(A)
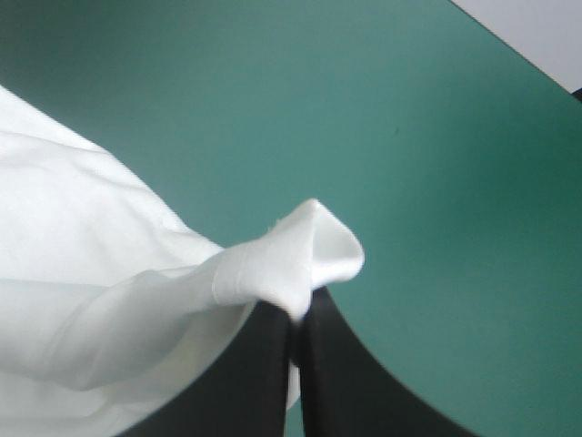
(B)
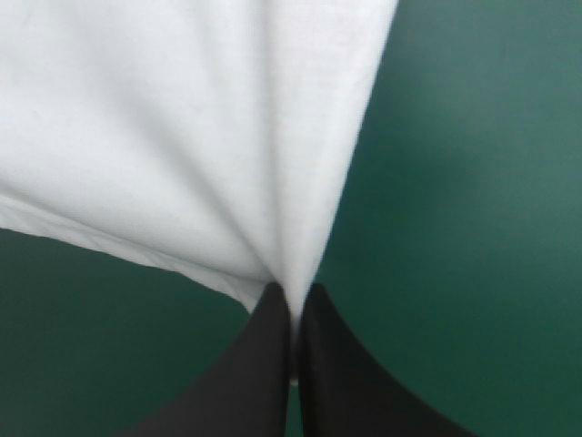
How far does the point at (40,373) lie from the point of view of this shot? About 24.5 centimetres
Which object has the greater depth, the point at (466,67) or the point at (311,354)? The point at (466,67)
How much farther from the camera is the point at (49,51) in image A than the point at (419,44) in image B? 6.7 centimetres
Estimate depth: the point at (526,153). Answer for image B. About 17.4 centimetres
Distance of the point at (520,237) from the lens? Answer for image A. About 34.6 centimetres
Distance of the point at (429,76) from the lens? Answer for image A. About 34.6 centimetres
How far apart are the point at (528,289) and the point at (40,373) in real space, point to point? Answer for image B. About 24.8 centimetres
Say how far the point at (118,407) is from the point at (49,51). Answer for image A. About 18.0 centimetres
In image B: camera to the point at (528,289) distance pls About 18.9 centimetres
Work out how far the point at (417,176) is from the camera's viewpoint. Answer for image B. About 18.4 centimetres
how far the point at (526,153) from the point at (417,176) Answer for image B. About 4.1 centimetres
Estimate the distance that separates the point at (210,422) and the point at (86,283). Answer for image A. About 17.5 centimetres
